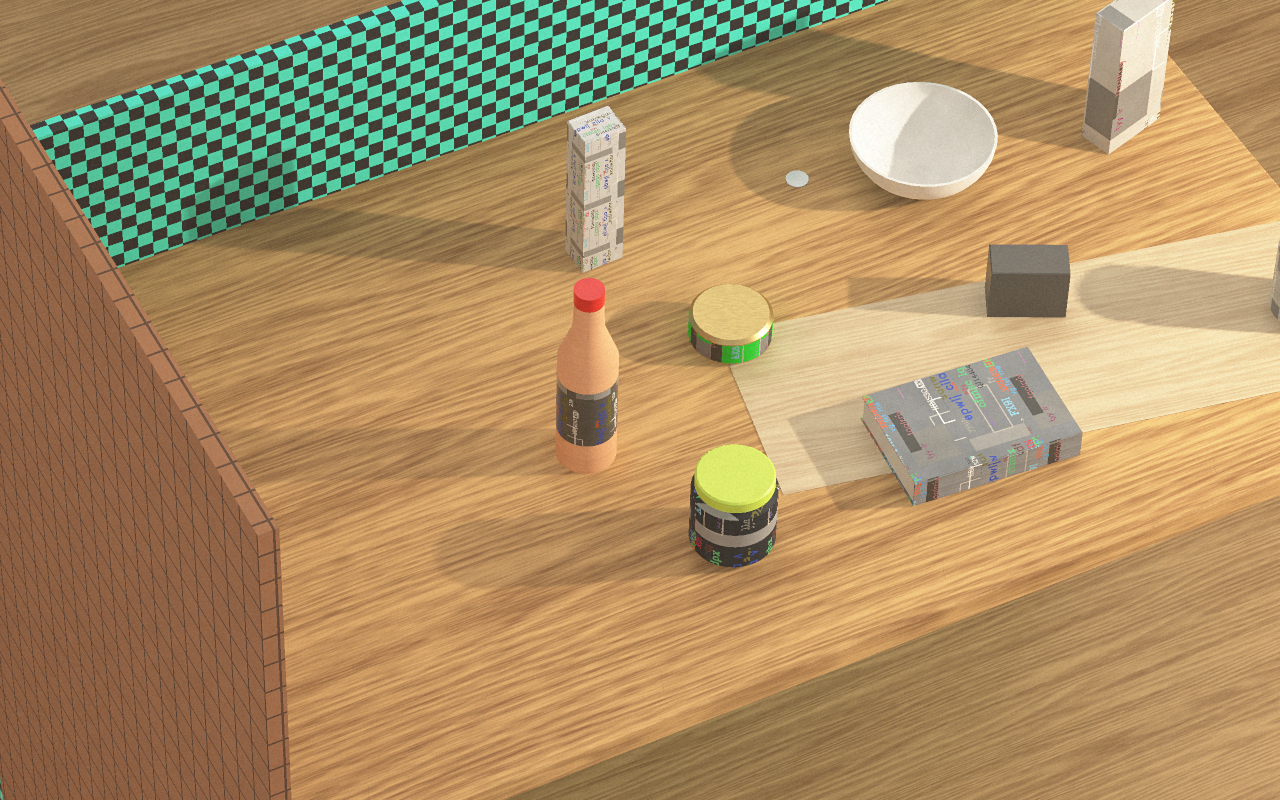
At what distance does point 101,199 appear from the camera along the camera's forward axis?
5182 millimetres

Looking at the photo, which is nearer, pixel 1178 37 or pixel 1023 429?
pixel 1023 429

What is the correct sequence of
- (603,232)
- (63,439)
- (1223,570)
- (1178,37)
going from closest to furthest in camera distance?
(63,439)
(603,232)
(1223,570)
(1178,37)

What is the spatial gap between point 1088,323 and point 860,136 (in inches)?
12.87

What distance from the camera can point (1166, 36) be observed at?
534.8 centimetres

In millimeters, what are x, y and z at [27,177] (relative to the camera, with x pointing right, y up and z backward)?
(-555, 202, -4701)

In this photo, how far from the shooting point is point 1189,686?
241.87 inches

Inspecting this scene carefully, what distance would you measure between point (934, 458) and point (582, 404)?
0.351m

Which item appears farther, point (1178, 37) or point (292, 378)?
point (1178, 37)

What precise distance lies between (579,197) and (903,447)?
0.424m

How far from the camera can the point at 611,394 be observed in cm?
502.0

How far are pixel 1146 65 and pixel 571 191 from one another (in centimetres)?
62.2

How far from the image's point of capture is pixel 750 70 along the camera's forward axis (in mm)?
5478

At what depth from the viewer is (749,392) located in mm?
5165

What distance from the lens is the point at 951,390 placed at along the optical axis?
16.824 feet

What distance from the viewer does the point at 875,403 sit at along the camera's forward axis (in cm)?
511.4

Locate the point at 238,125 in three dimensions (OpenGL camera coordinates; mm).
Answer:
(-403, 275, -5204)
